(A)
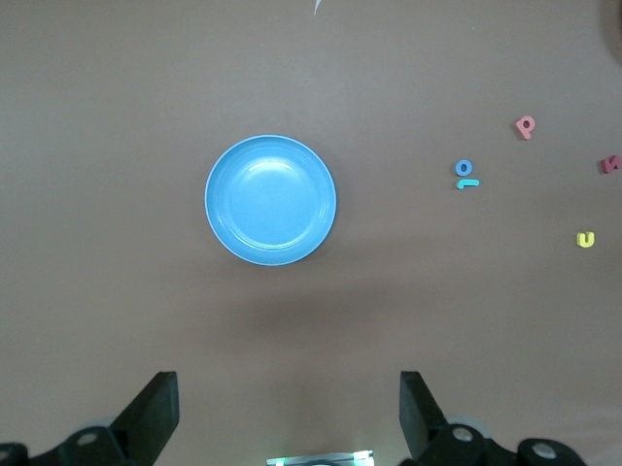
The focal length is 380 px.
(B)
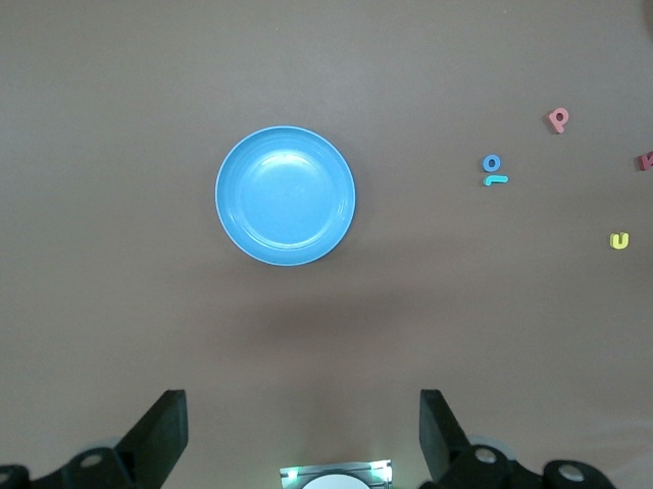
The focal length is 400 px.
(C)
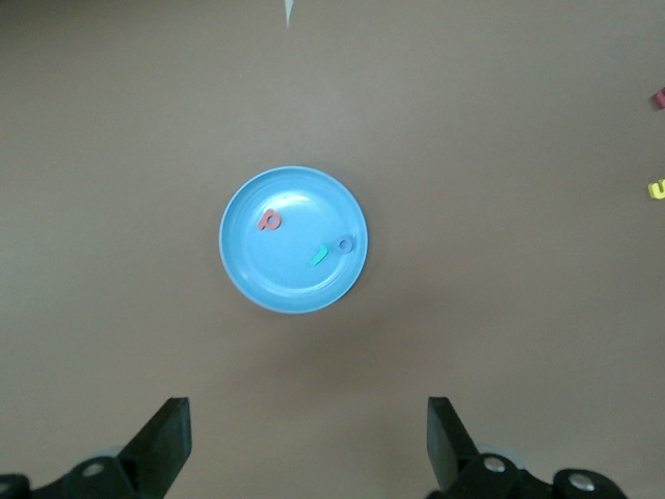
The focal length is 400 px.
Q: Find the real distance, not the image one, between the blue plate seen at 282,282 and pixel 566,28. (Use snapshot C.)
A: 50.8 centimetres
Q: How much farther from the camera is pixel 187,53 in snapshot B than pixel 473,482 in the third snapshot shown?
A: 44.1 centimetres
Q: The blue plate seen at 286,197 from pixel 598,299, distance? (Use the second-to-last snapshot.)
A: 51.8 centimetres
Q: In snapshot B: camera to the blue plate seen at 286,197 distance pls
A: 57.6 centimetres
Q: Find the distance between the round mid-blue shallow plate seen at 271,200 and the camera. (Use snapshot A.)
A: 58.4 centimetres
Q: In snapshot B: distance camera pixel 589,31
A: 53.9 centimetres
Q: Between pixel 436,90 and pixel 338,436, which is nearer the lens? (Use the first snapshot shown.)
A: pixel 436,90
